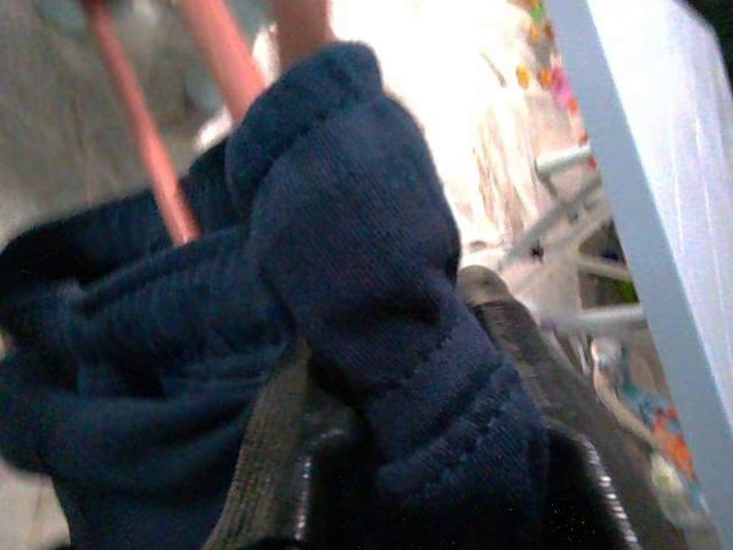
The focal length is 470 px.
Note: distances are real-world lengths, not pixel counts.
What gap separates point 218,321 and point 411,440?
2.28 inches

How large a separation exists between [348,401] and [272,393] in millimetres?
11

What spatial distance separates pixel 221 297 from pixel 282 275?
0.04 meters

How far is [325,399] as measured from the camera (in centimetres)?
6.1

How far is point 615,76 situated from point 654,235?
0.513ft

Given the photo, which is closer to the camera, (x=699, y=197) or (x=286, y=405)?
(x=286, y=405)

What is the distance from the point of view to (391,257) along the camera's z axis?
56 millimetres

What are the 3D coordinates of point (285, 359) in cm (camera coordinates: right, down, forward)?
(-1.2, 1.3, 6.8)

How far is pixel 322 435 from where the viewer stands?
5.6 centimetres

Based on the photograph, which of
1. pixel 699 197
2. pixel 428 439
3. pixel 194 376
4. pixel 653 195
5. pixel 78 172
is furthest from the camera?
pixel 78 172

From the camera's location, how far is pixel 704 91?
0.76 metres

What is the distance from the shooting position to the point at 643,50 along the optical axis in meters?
0.53

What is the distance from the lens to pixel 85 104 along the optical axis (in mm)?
813

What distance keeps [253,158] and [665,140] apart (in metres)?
0.58

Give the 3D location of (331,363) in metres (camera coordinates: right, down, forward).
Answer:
(-0.004, 0.012, 0.061)

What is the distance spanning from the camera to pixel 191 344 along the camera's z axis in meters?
0.10

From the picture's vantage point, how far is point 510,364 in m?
0.06

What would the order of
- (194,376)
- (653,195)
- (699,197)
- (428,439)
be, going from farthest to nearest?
1. (699,197)
2. (653,195)
3. (194,376)
4. (428,439)

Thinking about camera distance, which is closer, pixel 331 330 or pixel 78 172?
pixel 331 330

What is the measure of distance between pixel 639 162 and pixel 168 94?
0.83 metres

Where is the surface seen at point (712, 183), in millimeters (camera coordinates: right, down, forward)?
(483, -119, 645)

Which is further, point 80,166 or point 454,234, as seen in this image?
point 80,166

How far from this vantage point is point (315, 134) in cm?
6.1
